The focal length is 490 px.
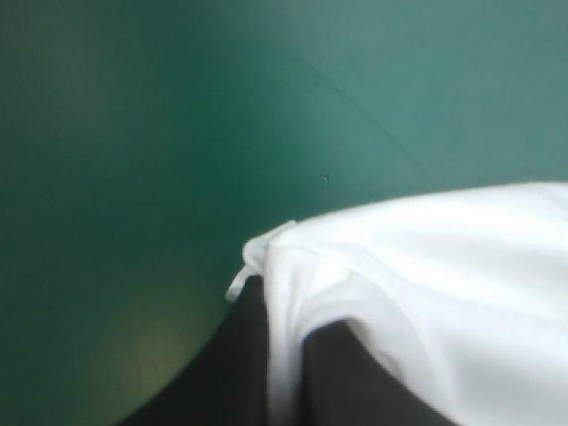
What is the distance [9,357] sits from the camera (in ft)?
0.795

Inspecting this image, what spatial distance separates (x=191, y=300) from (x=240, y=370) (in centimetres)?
16.1

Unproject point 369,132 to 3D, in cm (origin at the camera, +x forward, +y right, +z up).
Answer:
(22.6, 4.0, 3.7)

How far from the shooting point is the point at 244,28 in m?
0.235

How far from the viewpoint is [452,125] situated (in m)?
0.222

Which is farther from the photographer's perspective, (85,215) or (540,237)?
(85,215)

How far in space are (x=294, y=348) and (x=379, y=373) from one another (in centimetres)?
2.2

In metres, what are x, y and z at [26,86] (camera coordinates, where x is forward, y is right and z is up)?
(0.247, -0.130, 0.064)

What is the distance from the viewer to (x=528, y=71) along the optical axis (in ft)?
0.719

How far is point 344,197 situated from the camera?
227mm

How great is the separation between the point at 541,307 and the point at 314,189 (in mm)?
102

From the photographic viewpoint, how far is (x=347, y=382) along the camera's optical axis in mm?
75

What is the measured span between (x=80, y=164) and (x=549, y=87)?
0.222 meters

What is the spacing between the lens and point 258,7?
235mm

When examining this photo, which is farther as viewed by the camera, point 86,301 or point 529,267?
point 86,301

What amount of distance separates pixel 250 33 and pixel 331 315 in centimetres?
17.7

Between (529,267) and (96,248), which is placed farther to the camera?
(96,248)

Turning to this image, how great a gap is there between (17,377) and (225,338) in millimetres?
201

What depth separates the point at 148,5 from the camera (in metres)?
0.241

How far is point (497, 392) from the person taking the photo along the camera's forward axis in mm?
178

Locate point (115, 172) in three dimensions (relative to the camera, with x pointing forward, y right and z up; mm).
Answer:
(240, -82, 20)
